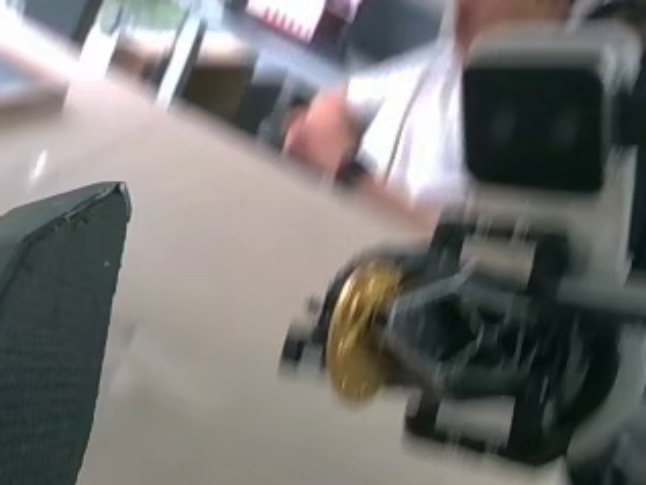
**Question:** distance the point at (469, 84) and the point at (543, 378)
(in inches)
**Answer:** 3.2 in

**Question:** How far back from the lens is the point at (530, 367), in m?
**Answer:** 0.198 m

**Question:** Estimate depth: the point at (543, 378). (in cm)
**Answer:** 19.7 cm

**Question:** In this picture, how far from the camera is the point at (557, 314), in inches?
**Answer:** 7.7 in

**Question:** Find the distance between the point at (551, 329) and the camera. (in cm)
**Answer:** 19.8 cm

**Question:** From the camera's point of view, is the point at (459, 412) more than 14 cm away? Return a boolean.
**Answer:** True

